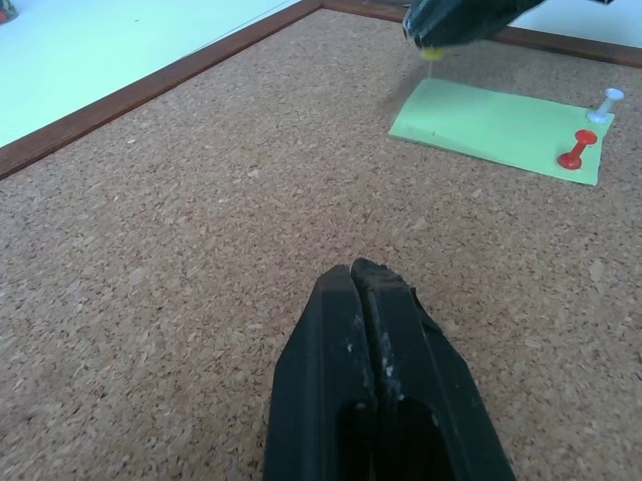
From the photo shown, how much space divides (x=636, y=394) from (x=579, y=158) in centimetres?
8.5

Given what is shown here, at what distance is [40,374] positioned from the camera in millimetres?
94

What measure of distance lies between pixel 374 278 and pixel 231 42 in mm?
191

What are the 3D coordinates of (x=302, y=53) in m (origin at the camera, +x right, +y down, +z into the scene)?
(-0.010, -0.104, 0.212)

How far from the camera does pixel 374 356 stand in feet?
0.214

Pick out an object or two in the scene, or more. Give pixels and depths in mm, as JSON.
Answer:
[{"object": "yellow pushpin", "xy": [430, 54], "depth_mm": 143}, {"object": "red pushpin", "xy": [577, 150], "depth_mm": 136}]

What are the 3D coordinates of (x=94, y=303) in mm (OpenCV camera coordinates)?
(-63, 16, 107)

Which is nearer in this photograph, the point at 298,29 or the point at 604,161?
the point at 604,161

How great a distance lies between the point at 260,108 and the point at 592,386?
6.07 inches

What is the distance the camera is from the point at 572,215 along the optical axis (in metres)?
0.123

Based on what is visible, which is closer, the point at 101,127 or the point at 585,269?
the point at 585,269

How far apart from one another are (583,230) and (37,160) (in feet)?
0.654

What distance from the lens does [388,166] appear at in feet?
0.468

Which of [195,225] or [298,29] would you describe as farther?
[298,29]

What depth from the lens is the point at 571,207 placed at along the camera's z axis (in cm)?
12.5

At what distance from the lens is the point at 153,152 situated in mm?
154

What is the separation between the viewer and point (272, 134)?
0.159 m

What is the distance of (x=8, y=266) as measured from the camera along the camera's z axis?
118 mm
